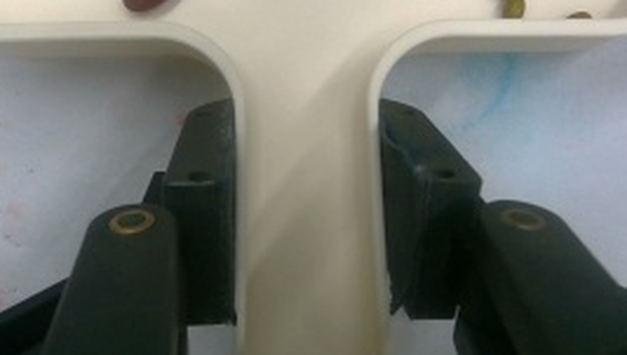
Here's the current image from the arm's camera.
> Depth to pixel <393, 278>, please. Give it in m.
0.080 m
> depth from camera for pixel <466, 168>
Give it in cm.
7.0 cm
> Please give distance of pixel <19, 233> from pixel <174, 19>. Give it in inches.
2.2 in
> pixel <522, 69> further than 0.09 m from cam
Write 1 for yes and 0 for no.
1
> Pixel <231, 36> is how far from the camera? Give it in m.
0.101 m
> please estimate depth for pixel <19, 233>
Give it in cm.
10.5 cm
